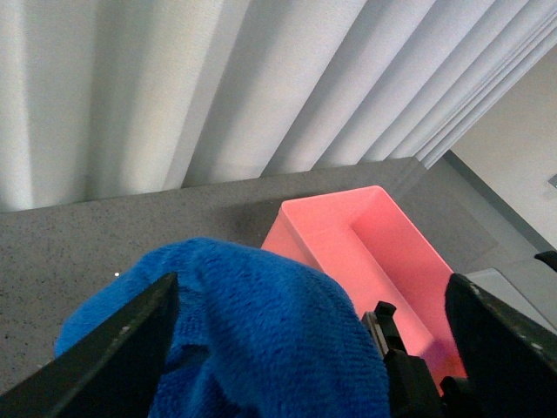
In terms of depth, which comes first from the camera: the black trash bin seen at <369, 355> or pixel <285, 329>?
not found
